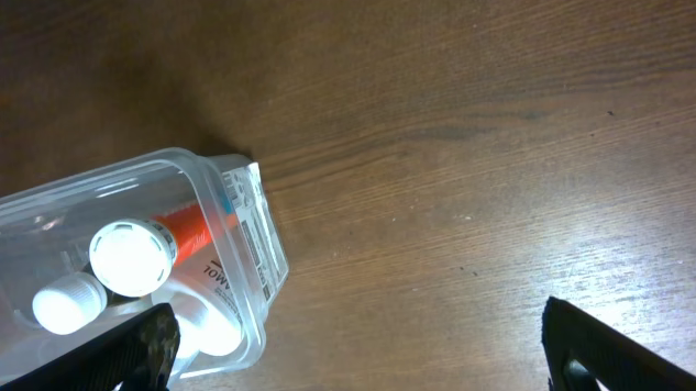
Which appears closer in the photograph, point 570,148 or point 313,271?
point 570,148

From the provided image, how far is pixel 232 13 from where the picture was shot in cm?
26.3

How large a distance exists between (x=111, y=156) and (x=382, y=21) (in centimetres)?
24.8

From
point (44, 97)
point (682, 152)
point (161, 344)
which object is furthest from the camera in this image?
point (44, 97)

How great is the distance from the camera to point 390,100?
261 millimetres

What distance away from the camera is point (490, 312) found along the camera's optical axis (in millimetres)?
285

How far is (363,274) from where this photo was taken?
292 mm

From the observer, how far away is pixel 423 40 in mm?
250

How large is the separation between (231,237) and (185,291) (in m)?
0.04

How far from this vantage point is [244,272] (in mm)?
201

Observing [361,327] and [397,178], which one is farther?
[361,327]

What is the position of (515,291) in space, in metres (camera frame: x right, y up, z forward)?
(0.131, -0.075, 0.279)

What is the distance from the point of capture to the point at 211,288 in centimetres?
20.7

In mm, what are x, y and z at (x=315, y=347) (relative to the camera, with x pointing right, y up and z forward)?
(-29, -133, 312)

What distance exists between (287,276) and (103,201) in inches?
6.90

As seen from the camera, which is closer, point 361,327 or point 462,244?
point 462,244

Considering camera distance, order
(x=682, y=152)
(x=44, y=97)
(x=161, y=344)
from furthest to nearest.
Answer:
1. (x=44, y=97)
2. (x=682, y=152)
3. (x=161, y=344)

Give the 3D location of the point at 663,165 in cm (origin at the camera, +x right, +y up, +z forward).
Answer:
(22.0, 2.1, 24.7)

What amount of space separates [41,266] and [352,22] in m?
0.36

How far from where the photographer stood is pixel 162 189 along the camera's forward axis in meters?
0.30

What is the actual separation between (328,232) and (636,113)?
0.23 meters

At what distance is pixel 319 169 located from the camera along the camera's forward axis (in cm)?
27.9
